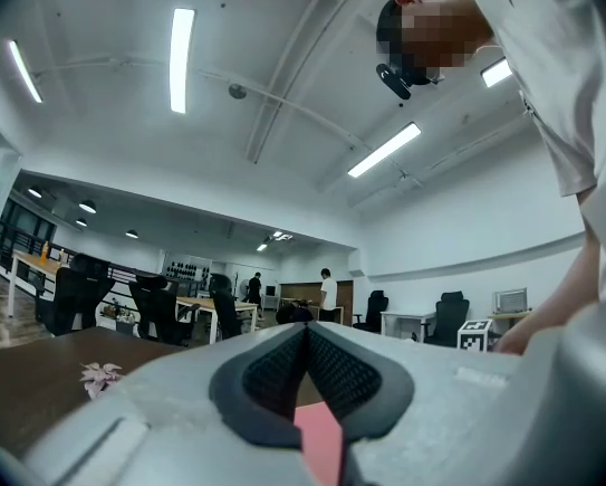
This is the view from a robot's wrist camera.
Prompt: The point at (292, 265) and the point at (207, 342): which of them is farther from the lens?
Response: point at (292, 265)

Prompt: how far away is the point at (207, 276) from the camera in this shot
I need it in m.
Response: 4.23

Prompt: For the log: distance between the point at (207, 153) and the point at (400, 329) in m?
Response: 4.92

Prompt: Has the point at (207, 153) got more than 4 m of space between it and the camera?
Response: Nope

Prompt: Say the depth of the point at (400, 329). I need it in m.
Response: 2.87

